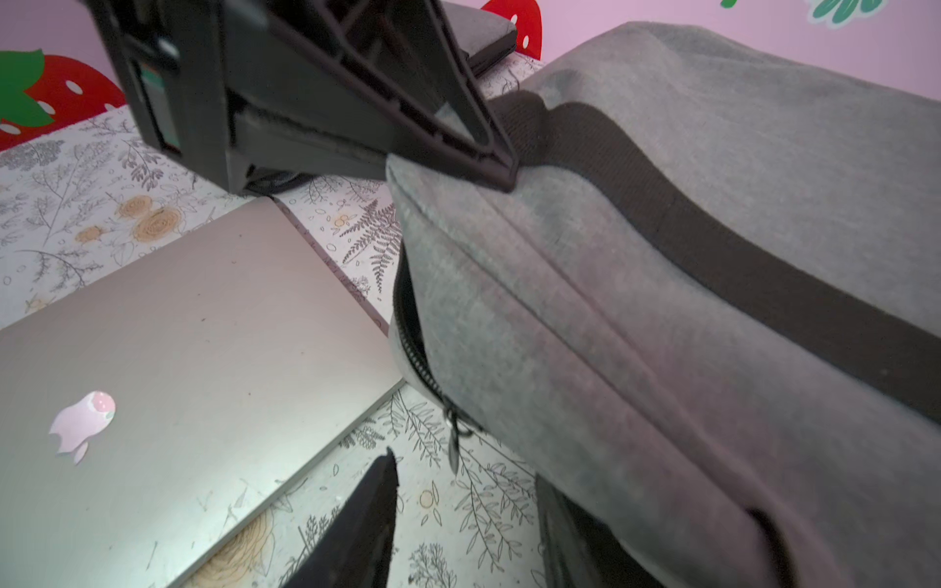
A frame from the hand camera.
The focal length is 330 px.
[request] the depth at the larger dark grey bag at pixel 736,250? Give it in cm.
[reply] Around 12.7cm.
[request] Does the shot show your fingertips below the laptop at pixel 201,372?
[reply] Yes.
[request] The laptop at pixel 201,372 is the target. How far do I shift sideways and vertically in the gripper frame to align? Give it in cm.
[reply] To center the laptop at pixel 201,372 on the tool axis, the gripper moves 16.6cm to the left and 4.7cm down.
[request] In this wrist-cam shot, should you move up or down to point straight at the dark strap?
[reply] Up, as the camera sees it.
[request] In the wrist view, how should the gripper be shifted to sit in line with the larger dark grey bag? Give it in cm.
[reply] 10.4cm to the right and 4.3cm up to line up with the larger dark grey bag.
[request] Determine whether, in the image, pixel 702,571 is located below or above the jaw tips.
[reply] In the image, pixel 702,571 is below the jaw tips.
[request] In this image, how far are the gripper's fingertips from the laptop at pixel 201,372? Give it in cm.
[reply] It measures 19.8cm.
